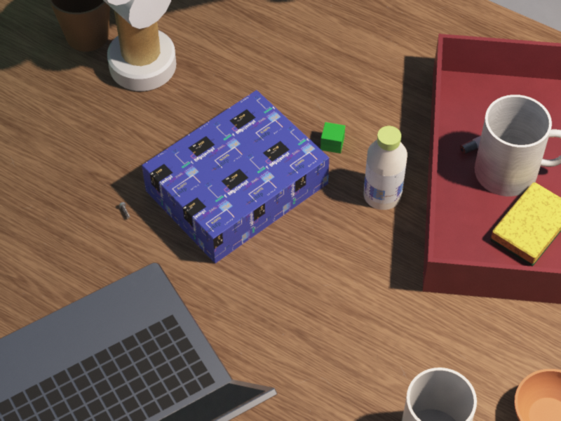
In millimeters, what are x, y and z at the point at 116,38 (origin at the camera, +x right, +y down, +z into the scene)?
(-239, -251, 1849)

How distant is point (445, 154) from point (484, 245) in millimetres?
157

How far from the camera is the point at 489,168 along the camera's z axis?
5.581 feet

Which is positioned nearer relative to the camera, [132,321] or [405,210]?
[132,321]

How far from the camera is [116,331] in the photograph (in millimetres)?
1608

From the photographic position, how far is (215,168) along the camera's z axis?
66.38 inches

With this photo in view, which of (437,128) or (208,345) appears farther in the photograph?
(437,128)

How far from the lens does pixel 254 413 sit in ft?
5.111

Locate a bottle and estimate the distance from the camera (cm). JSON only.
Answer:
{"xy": [385, 170], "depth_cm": 164.7}

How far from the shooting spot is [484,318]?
5.352 ft

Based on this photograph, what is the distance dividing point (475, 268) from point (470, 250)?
9.4cm

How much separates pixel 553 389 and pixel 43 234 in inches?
27.34

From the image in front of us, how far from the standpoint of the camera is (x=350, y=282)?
5.450ft

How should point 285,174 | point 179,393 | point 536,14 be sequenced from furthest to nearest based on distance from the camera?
point 536,14 → point 285,174 → point 179,393

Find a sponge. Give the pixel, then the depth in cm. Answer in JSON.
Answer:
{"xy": [530, 224], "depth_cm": 167.7}

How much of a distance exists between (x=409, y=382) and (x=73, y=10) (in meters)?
0.760

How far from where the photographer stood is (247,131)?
1720 millimetres

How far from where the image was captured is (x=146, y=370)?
1.577 meters

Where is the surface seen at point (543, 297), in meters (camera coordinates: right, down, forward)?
(0.339, 0.111, 1.633)
